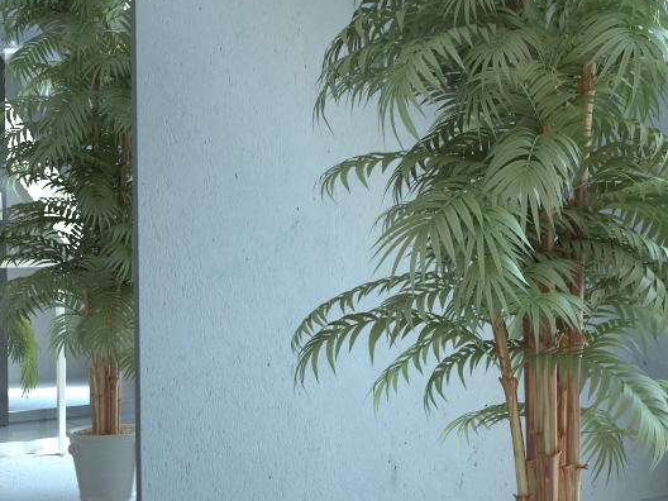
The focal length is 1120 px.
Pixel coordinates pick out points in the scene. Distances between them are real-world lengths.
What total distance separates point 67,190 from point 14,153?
0.16 meters

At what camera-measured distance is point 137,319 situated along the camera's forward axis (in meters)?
2.85

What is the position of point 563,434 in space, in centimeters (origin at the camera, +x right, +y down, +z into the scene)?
(45, 36, 221)

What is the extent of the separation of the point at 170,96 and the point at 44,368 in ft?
2.50

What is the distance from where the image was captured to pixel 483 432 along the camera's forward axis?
11.5ft

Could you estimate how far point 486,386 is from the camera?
11.5 feet

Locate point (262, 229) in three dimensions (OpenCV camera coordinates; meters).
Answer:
(-0.20, -0.06, 3.05)

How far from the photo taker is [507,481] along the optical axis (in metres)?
3.56

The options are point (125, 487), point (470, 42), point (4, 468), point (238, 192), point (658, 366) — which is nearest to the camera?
point (470, 42)

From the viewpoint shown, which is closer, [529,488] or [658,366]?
[529,488]

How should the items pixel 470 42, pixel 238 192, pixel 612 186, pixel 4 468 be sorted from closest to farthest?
pixel 470 42 < pixel 612 186 < pixel 4 468 < pixel 238 192

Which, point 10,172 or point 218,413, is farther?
point 218,413

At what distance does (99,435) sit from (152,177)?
2.18 ft

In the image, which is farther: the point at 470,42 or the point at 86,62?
the point at 86,62

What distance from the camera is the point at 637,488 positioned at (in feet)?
12.8

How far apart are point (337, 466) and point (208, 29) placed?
49.8 inches

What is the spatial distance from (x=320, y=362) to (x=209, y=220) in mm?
529

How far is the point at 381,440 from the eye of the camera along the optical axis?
3276mm

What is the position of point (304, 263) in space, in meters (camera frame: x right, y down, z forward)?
(-0.08, 0.04, 3.13)

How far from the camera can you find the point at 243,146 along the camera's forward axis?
3.02 m

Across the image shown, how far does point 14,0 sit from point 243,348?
106cm

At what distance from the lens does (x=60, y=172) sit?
2740 mm

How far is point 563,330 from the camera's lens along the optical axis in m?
2.18
